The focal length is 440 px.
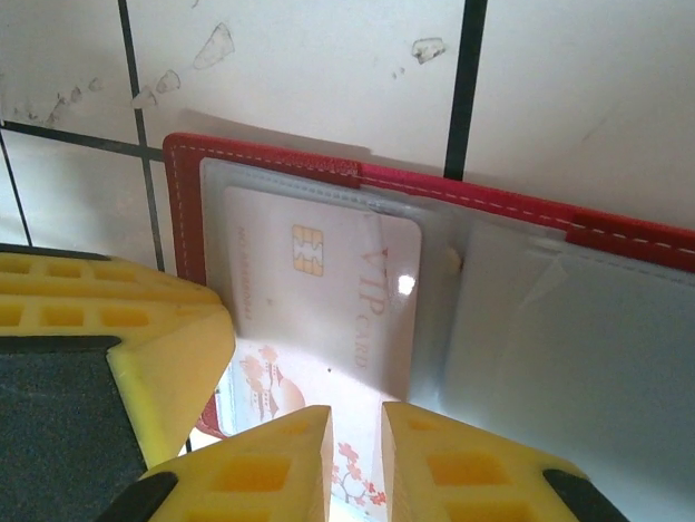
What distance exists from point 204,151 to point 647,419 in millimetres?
110

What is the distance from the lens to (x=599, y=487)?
0.084 meters

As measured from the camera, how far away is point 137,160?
0.460 feet

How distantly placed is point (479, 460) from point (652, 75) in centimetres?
6.5

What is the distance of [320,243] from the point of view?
97 millimetres

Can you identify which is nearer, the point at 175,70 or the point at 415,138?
the point at 415,138

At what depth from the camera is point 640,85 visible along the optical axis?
0.220 feet

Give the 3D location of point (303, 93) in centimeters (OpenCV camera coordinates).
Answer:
(-1.0, -3.8, 10.0)

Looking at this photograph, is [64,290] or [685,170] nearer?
[685,170]

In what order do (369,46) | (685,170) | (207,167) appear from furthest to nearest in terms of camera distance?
1. (207,167)
2. (369,46)
3. (685,170)

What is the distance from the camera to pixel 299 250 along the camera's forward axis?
101 mm

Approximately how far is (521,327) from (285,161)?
62mm

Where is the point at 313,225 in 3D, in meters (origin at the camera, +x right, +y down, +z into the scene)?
(-0.007, -0.008, 0.097)

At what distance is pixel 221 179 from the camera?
10.8 centimetres

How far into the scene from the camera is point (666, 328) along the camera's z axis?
0.070 meters

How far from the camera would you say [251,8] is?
0.327 ft

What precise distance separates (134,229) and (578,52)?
0.142 m

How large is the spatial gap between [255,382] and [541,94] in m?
0.101

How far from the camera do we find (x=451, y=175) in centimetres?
8.7

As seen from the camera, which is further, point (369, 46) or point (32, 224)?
point (32, 224)

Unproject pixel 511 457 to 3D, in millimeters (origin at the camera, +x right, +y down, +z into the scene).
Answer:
(25, 30, 65)

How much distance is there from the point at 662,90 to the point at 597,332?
3.9cm

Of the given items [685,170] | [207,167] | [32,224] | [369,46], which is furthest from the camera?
[32,224]
